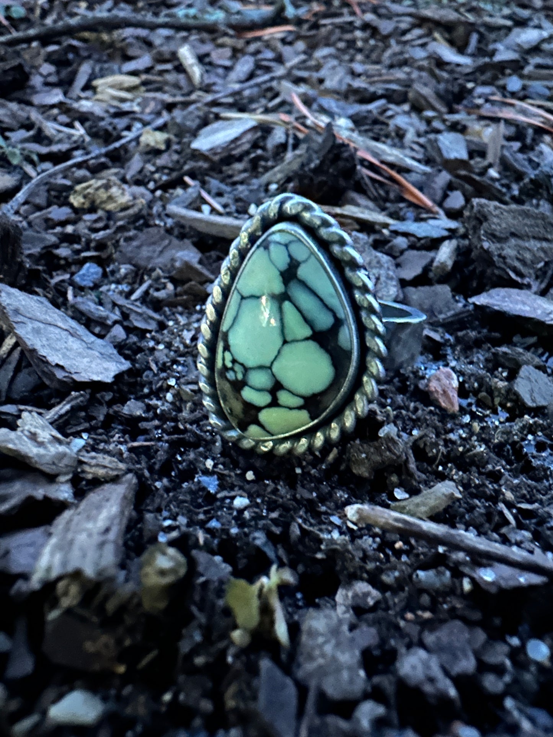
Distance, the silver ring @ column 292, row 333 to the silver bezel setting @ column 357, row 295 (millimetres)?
Approximately 7 millimeters

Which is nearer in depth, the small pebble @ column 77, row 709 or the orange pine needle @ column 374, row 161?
The small pebble

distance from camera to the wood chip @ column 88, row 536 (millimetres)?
Approximately 85 millimeters

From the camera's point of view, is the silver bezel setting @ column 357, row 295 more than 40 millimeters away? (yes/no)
Yes

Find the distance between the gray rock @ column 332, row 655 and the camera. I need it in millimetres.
Approximately 83 millimeters

